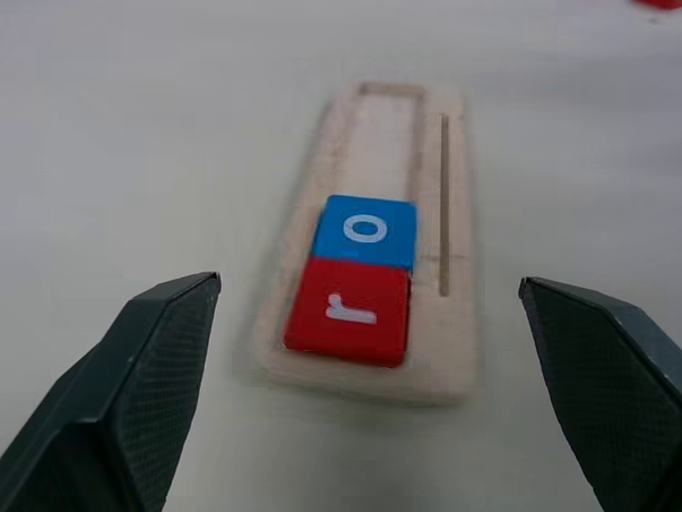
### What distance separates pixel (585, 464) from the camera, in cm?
approx. 7.5 cm

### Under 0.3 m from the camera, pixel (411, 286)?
yep

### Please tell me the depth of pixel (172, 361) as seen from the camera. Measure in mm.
approx. 73 mm

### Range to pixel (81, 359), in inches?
approx. 2.5 in

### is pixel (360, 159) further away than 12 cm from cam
yep

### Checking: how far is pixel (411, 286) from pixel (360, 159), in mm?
approx. 81 mm

